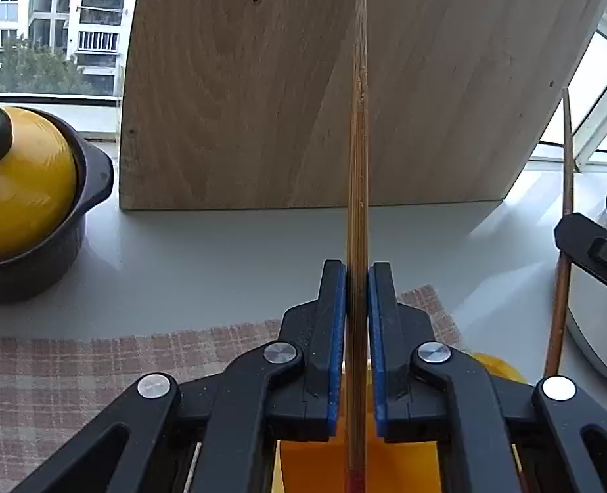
Compute the depth of point (200, 170) in camera coordinates. Measure in centimeters.
35.5 cm
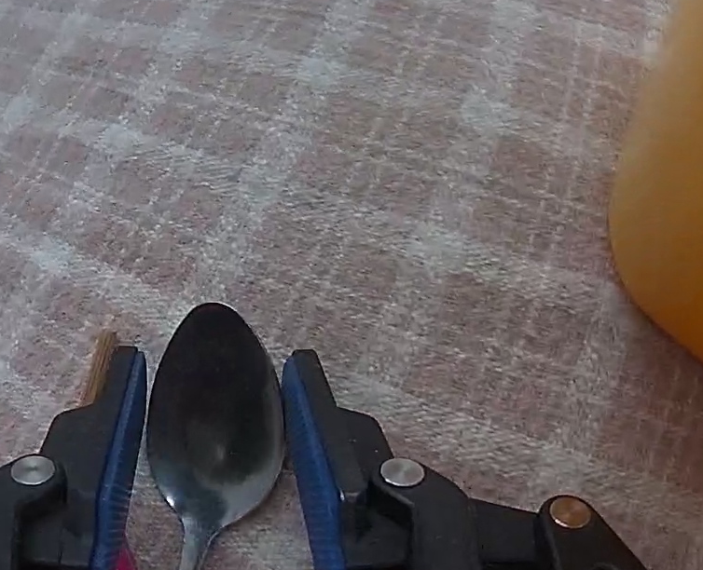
Compute the depth of point (267, 563) in camera coordinates. Measure in centimeters.
11.9 cm
